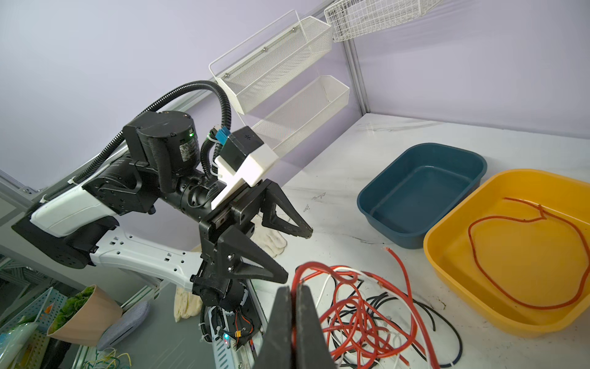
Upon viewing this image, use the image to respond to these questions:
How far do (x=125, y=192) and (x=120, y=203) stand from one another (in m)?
0.029

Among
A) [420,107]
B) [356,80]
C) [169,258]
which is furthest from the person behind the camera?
[356,80]

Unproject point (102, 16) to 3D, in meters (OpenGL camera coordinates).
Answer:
(-0.431, 0.345, -0.469)

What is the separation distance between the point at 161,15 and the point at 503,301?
2.840 ft

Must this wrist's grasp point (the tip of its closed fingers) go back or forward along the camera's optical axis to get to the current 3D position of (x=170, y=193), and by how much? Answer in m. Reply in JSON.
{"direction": "forward", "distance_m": 0.158}

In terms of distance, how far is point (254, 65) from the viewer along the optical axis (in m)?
0.629

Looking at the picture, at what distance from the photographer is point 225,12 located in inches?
22.48

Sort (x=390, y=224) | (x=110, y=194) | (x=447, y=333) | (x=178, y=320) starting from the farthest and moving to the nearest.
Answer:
(x=178, y=320) > (x=390, y=224) > (x=447, y=333) > (x=110, y=194)

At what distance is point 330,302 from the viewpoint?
0.416 metres

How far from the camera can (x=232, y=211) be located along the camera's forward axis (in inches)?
9.22

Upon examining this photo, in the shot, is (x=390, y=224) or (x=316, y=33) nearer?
(x=390, y=224)

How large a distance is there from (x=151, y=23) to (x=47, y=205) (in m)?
0.446

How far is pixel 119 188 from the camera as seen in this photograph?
0.252 metres

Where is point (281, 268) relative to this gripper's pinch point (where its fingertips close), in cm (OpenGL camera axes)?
(-1.0, -3.7, -12.0)

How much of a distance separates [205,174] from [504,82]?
67.8 cm

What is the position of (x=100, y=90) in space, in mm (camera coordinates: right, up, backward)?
(-468, 202, -507)

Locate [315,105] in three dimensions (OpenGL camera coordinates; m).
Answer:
(0.086, 0.251, -0.755)

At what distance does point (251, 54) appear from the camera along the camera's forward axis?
61.4cm

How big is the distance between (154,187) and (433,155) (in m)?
0.579

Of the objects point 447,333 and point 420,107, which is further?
point 420,107

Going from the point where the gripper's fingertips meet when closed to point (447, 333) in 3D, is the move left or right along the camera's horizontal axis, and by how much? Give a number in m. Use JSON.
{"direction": "right", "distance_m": 0.235}

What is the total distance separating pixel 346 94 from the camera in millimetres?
657

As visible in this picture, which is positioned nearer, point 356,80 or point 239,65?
point 239,65

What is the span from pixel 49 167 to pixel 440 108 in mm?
1085

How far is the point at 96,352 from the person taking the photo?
1.980 feet

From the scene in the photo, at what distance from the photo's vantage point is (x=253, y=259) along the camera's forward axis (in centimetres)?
20.8

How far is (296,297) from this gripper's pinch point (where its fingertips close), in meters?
0.008
